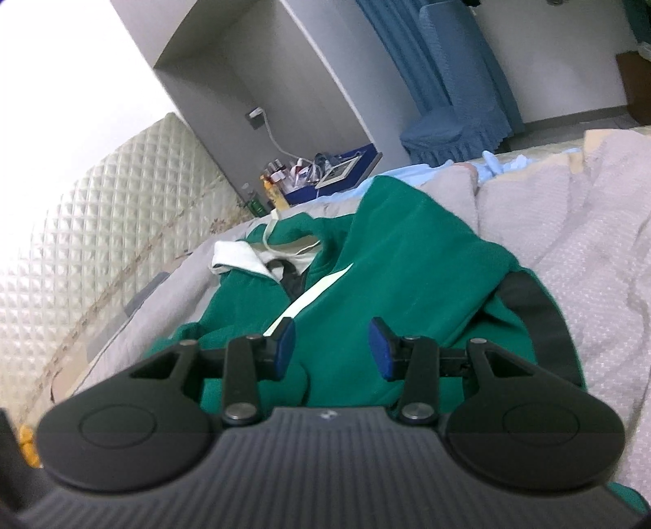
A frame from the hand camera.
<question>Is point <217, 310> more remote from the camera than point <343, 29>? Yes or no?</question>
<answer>No.</answer>
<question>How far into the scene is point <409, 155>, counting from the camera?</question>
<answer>Roughly 136.2 centimeters.</answer>
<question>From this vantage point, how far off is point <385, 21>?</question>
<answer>Roughly 132.4 centimeters.</answer>
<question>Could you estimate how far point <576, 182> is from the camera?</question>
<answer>Roughly 25.4 centimeters.</answer>
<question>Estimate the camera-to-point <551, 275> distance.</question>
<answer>Roughly 19.3 centimeters.</answer>
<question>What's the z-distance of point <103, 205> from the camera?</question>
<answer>Roughly 74.4 centimeters.</answer>
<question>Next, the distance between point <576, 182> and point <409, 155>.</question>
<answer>Roughly 117.9 centimeters.</answer>
